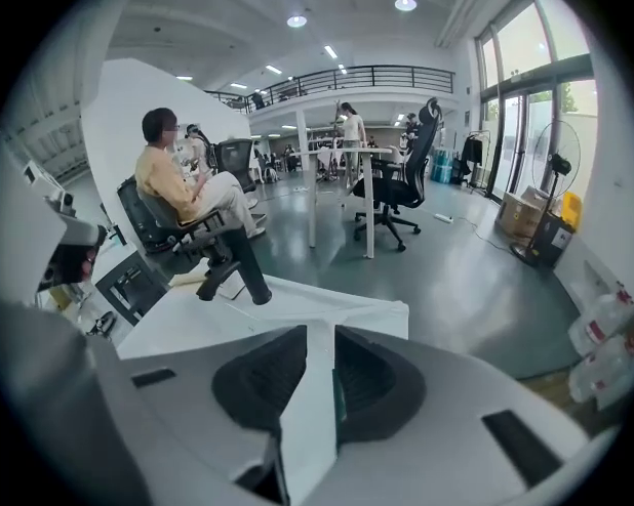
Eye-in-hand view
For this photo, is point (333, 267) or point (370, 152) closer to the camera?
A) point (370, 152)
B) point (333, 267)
A
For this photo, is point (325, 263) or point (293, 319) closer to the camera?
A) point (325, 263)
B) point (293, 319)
B
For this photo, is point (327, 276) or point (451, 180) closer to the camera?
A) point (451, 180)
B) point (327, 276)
B
